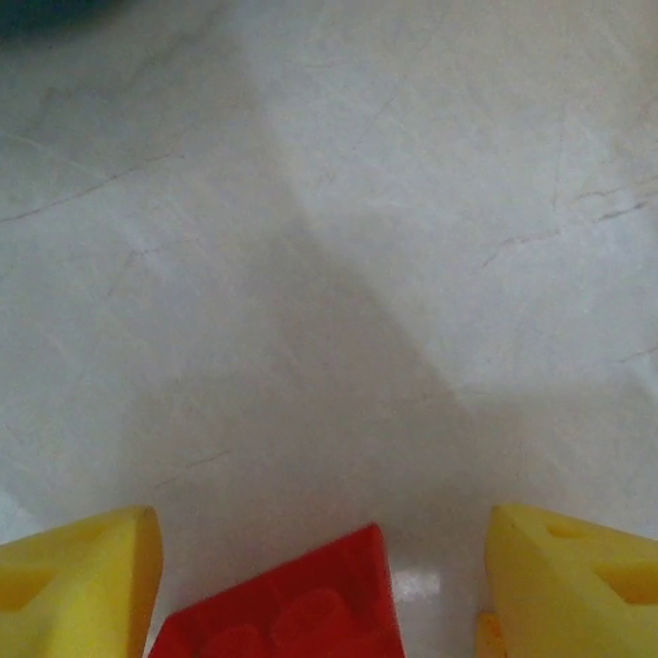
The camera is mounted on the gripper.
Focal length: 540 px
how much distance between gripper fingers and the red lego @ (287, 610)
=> 1.7 cm
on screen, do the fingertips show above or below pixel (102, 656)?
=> above
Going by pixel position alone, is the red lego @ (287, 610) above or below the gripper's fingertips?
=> below
